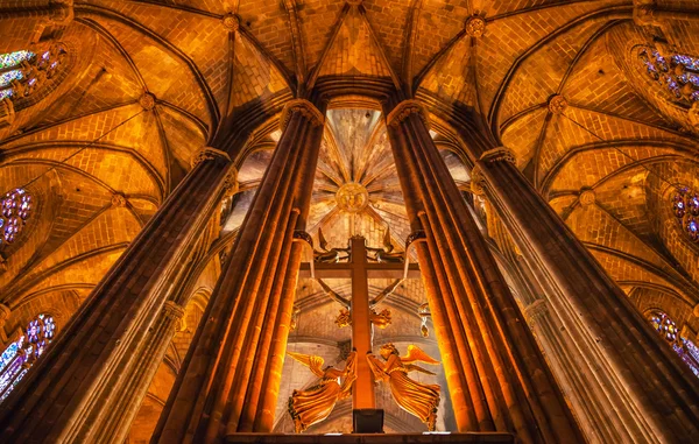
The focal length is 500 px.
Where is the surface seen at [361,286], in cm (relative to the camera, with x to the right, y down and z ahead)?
(15, 77, 609)

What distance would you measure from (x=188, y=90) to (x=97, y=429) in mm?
7801

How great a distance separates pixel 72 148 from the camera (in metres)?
12.2

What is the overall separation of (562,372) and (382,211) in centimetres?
897

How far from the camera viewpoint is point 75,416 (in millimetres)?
4992

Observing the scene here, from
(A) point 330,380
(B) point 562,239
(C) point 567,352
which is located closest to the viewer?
(A) point 330,380

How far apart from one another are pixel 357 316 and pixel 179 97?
8905mm

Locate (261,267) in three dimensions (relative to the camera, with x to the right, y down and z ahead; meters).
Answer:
(-1.14, 0.59, 6.53)

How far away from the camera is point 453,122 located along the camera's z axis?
38.9 feet

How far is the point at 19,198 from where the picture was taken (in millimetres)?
12109

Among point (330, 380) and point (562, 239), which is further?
point (562, 239)

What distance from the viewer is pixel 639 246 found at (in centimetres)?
1332

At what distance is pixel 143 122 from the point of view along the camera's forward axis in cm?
1269

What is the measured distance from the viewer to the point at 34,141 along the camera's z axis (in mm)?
11289

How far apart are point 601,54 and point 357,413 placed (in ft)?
35.8

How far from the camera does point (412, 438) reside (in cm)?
426

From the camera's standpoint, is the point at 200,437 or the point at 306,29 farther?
the point at 306,29

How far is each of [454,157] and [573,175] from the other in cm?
328

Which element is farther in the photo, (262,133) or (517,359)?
(262,133)

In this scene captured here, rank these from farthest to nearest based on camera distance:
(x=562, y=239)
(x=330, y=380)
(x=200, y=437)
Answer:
(x=562, y=239)
(x=330, y=380)
(x=200, y=437)

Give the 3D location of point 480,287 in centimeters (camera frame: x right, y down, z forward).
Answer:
(163, 81, 628)

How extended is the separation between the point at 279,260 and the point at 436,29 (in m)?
7.80

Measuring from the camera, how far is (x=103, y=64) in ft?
38.7
